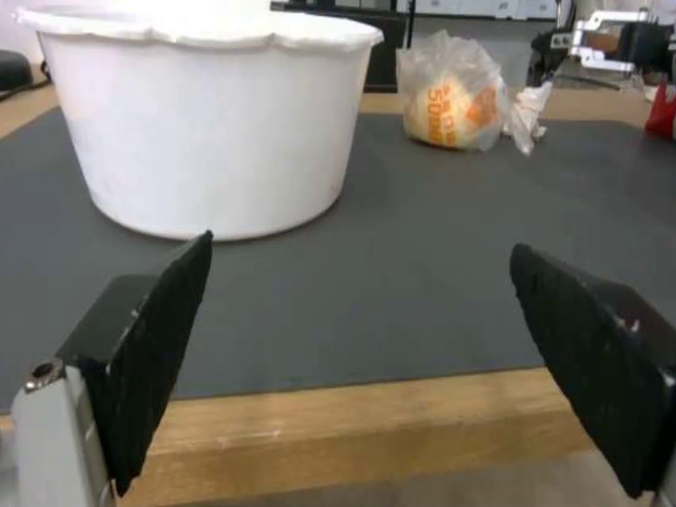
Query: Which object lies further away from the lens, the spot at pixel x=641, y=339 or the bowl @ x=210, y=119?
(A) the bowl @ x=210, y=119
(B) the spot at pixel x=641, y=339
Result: A
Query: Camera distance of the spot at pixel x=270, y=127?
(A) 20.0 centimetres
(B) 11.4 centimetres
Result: A
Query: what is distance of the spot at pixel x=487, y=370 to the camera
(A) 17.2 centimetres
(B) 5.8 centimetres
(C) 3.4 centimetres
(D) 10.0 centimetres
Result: A
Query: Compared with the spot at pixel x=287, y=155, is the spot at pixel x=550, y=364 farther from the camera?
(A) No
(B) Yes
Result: A
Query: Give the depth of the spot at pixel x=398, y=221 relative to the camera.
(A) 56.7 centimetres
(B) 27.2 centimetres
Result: B
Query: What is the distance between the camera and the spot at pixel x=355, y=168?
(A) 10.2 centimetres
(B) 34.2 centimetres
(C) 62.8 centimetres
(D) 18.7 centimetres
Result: B
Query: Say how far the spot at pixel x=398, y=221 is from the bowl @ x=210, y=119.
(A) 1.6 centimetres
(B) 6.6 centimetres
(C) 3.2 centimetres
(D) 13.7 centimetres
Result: D
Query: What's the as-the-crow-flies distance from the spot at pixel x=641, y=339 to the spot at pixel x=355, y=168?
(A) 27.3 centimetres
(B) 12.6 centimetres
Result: A
